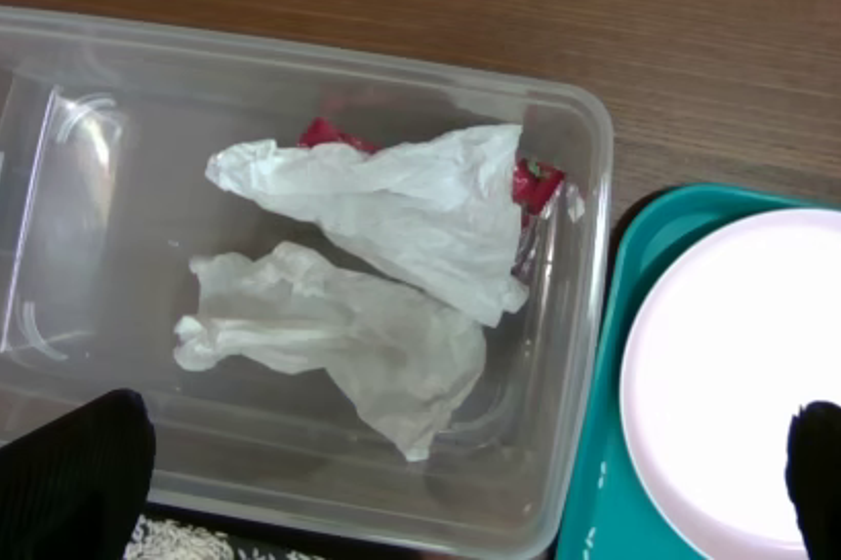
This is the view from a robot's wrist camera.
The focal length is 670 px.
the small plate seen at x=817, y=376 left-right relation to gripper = Right.
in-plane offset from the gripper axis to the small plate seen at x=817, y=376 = 17.7 cm to the right and 16.3 cm down.
